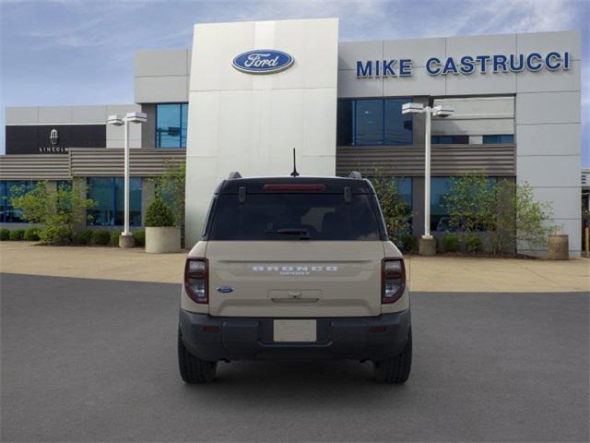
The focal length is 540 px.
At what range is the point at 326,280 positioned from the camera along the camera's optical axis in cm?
426

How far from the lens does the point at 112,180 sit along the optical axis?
25344mm

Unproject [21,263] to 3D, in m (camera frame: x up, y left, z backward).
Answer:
(-1.23, 8.03, -15.96)

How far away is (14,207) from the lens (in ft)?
84.7

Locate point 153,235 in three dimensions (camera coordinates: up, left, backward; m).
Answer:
(-0.52, 5.15, -19.78)

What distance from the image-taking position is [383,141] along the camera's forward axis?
23234mm

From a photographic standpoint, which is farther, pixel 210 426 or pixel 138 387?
pixel 138 387

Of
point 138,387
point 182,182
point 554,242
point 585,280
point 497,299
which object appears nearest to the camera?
point 138,387

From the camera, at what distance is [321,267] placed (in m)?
4.27

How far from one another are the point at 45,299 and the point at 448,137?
25.5 m

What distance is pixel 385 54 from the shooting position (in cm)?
2245

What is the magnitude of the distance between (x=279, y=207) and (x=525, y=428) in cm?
249

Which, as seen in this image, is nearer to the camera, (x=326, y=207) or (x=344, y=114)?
(x=326, y=207)

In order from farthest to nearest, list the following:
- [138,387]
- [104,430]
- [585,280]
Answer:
[585,280] → [138,387] → [104,430]

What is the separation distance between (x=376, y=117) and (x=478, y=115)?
32.9ft

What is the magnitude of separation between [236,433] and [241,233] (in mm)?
1517

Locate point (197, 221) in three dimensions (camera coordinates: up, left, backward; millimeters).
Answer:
(-18, 3812, -21297)

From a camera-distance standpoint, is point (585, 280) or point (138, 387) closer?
point (138, 387)

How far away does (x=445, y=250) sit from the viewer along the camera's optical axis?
2042 centimetres

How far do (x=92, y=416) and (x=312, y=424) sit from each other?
1.68 m

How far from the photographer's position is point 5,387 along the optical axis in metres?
4.88

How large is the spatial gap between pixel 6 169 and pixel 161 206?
12121mm

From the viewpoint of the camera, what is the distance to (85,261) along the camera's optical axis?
16578 mm
